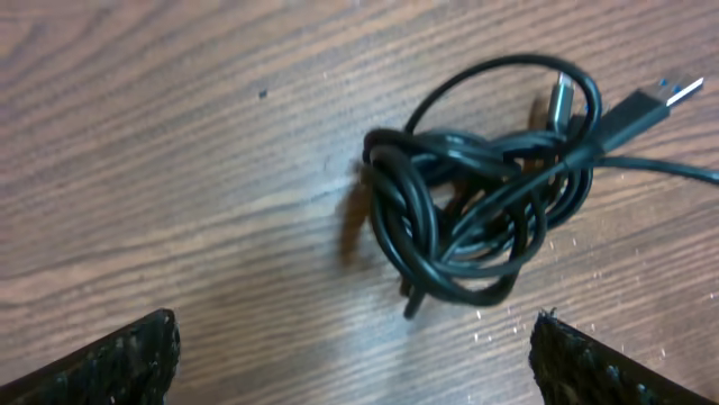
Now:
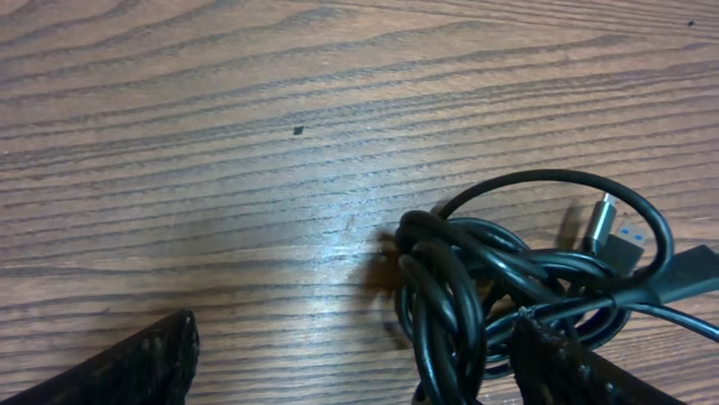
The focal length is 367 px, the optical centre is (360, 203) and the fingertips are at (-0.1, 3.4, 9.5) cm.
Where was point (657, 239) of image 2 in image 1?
[587, 97]
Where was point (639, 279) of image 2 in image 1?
[580, 137]
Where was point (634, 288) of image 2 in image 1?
[579, 146]
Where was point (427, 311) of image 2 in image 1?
[381, 203]
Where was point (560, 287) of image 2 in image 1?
[518, 166]
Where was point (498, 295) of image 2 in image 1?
[472, 191]
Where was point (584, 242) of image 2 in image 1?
[547, 126]
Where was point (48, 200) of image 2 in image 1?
[75, 202]
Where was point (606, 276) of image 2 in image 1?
[555, 144]
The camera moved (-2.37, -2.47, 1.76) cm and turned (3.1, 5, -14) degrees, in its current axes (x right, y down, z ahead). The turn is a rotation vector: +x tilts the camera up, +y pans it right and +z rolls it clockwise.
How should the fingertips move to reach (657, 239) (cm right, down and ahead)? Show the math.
In image 1: (587, 97)
Lens distortion: small
With the camera's turn undone = (587, 97) rotated by (-3.1, -5, 14) degrees = (558, 173)
Disparity in x = 558 - 657 = -99 px
Pixels from centre = 558 - 360 = 198 px
Depth = (focal length * move right - pixels from centre * move ahead) / disparity = (367 * (-2.37) - 198 * 1.76) / (-99) = (-869.79 - 348.48) / (-99) = -1218.27 / (-99) = 12.3 cm
Right of the camera = (x - centre x) * depth / focal length = (657 - 360) * 12.3 / 367 = 10.0 cm
Down from the camera = (y - centre y) * depth / focal length = (239 - 203) * 12.3 / 367 = 1.2 cm
Offset = (right, down, depth) - fingertips = (10.0, 1.2, 12.3) - (-0.1, 3.4, 9.5) = (10.1, -2.2, 2.8) cm
Between the fingers? no
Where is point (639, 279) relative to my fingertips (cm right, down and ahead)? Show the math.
In image 1: (580, 137)
Lens distortion: small
With the camera's turn undone = (580, 137) rotated by (-3.1, -5, 14) degrees = (544, 208)
Disparity in x = 544 - 639 = -95 px
Pixels from centre = 544 - 360 = 184 px
Depth = (focal length * move right - pixels from centre * move ahead) / disparity = (367 * (-2.37) - 184 * 1.76) / (-95) = (-869.79 - 323.84) / (-95) = -1193.63 / (-95) = 12.6 cm
Right of the camera ≈ 9.8 cm
Down from the camera ≈ 2.6 cm
Offset = (right, down, depth) - fingertips = (9.8, 2.6, 12.6) - (-0.1, 3.4, 9.5) = (9.9, -0.8, 3.1) cm
Between the fingers? no
